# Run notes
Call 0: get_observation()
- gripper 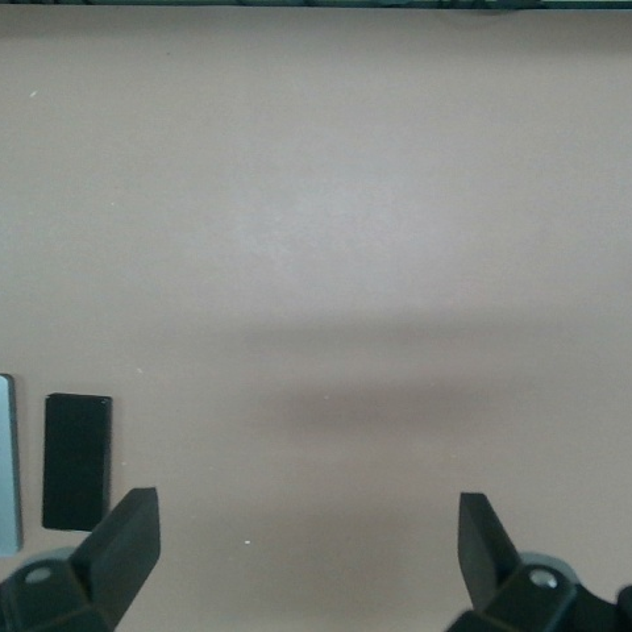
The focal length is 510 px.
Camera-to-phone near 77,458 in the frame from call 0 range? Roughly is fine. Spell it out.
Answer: Fifty-seven centimetres
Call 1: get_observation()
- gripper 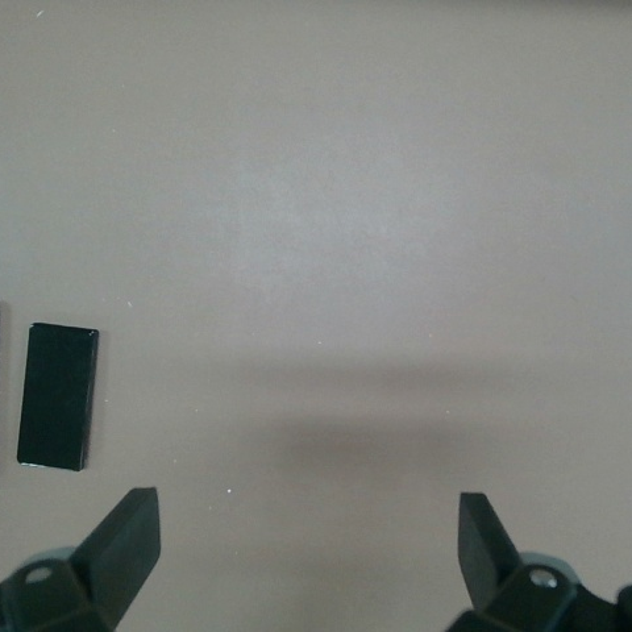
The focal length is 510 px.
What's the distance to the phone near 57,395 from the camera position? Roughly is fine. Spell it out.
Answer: Fifty-five centimetres
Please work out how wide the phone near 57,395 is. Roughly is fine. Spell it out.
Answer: Seven centimetres
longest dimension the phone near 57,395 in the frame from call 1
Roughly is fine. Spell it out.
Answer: Sixteen centimetres
